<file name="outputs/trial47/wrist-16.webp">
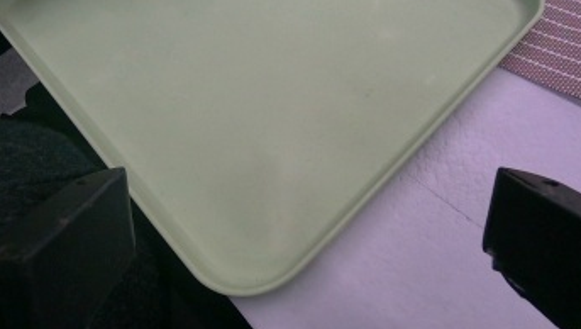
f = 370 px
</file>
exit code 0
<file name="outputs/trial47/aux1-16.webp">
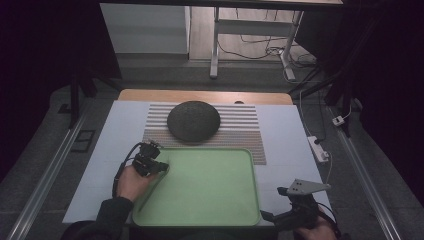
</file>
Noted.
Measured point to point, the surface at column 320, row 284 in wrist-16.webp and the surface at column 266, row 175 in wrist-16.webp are 6.5 centimeters apart.
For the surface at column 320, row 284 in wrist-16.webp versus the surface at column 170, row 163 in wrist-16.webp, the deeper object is the surface at column 170, row 163 in wrist-16.webp.
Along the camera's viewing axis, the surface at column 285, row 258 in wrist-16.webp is 18.1 centimeters out.
